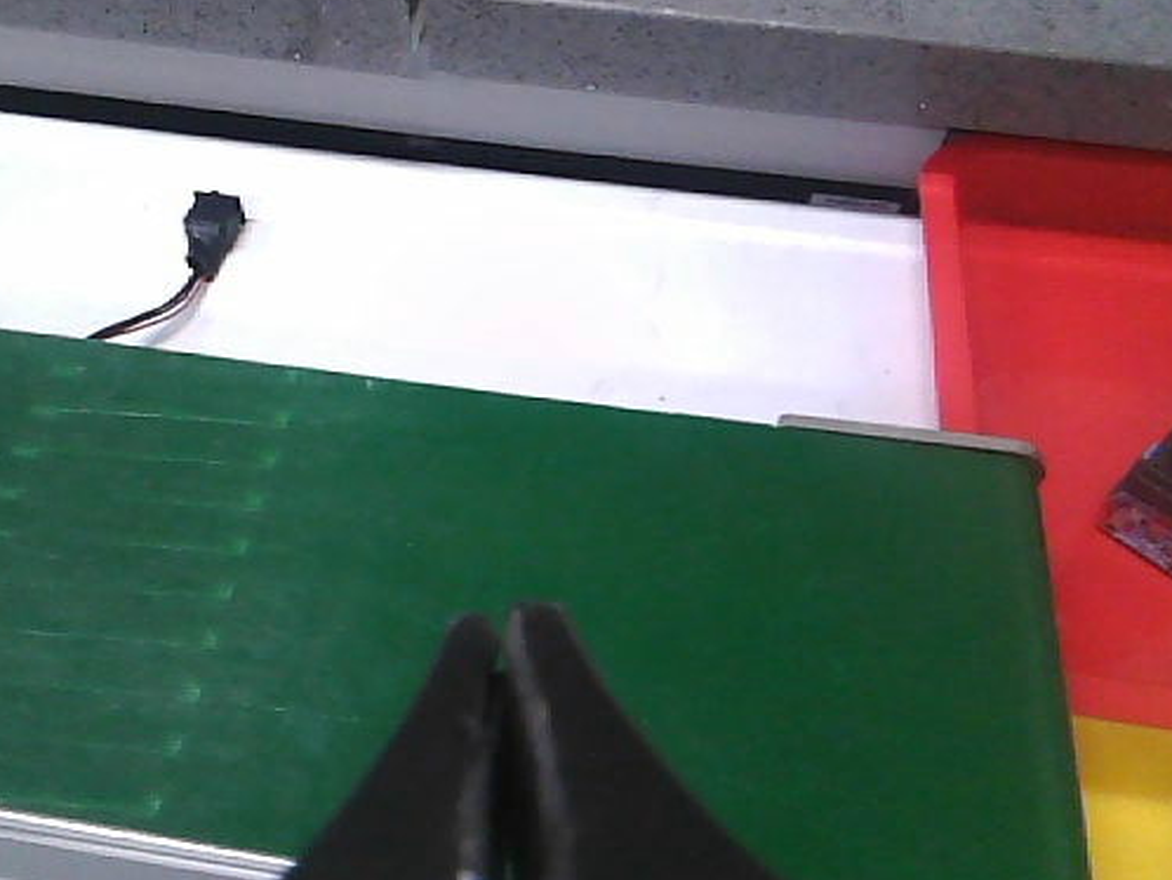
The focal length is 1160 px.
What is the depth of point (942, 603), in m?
0.323
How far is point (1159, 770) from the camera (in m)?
0.350
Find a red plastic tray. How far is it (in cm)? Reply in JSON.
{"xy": [1090, 267], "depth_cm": 49.4}
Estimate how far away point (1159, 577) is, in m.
0.404
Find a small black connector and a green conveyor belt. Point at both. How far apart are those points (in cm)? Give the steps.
Small black connector: pixel (215, 220), depth: about 49.1 cm
Green conveyor belt: pixel (74, 577), depth: about 32.7 cm
Gap across the image: about 12.4 cm
Depth gap = 49.1 - 32.7 = 16.4 cm
Total distance = sqrt(gap across the image^2 + depth gap^2) = sqrt(12.4^2 + 16.4^2) = 20.6 cm
